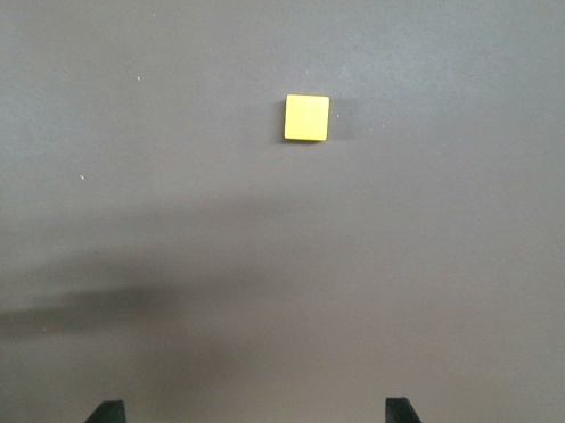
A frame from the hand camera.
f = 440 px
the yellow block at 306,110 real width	5.1 centimeters
